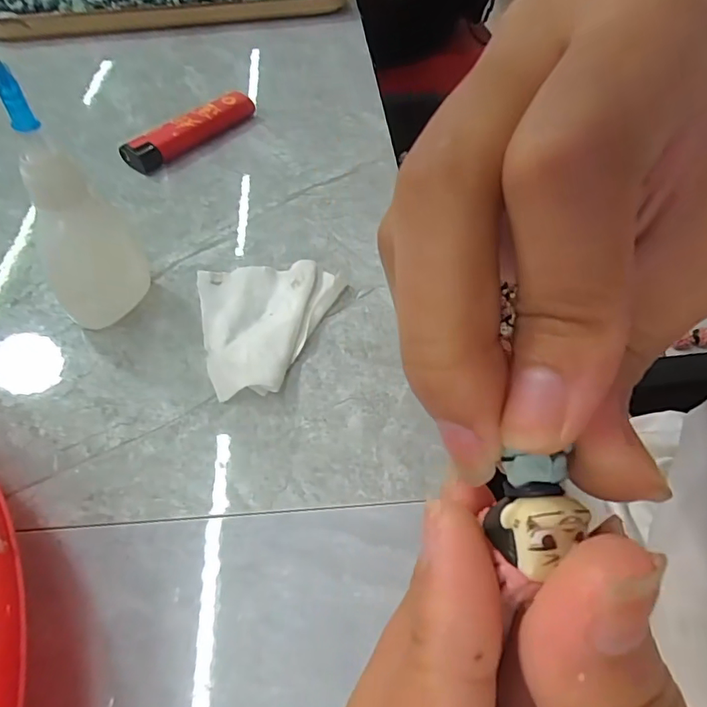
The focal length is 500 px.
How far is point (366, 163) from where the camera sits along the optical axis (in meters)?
0.261

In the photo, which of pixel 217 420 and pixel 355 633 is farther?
pixel 217 420

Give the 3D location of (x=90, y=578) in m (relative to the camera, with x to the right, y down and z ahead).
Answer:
(-0.073, 0.062, 0.137)

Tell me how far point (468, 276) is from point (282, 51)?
342 mm

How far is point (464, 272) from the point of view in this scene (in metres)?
0.073

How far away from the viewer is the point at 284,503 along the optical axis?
0.501 feet

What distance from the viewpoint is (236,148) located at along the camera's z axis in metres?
0.263

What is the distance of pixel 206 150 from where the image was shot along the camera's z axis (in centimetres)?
26.1

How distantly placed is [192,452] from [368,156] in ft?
0.601

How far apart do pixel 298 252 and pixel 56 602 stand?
0.151m

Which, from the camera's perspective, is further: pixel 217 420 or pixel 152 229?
pixel 152 229

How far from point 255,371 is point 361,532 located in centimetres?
6.3

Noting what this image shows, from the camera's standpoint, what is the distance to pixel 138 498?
152 mm

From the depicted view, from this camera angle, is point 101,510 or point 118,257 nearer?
point 101,510

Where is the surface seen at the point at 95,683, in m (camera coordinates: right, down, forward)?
(-0.064, 0.082, 0.124)

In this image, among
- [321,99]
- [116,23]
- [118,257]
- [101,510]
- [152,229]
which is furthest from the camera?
[116,23]

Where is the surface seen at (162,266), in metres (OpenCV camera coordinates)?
(-0.081, -0.037, 0.211)

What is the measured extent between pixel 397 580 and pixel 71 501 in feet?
0.327

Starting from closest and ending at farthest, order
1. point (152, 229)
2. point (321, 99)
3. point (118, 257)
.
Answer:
point (118, 257)
point (152, 229)
point (321, 99)

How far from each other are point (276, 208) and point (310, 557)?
0.525 ft

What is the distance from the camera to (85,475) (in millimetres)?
155

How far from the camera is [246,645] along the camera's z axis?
0.129m

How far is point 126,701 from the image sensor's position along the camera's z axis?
0.400ft
